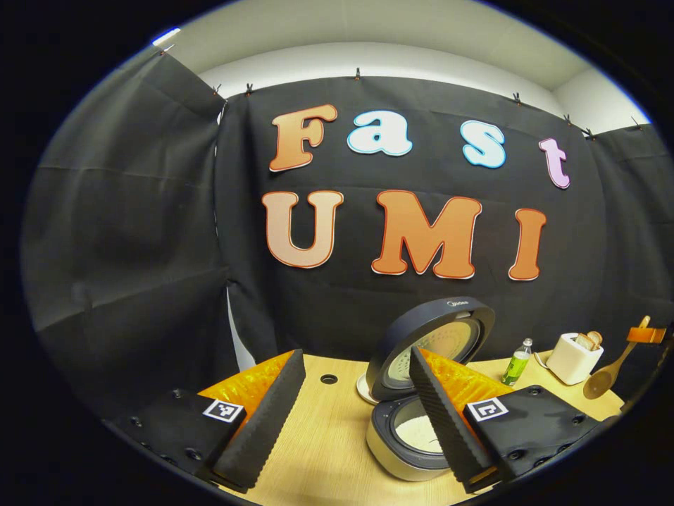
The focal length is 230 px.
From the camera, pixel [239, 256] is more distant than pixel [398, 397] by 57.3 cm.
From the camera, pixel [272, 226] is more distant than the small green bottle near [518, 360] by 40.5 cm.
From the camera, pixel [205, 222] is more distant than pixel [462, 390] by 72.7 cm.
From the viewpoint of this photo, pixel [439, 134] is 65.8 cm away.
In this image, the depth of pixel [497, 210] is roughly 64.3 cm.
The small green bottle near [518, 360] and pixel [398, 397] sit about 44.9 cm from each other.
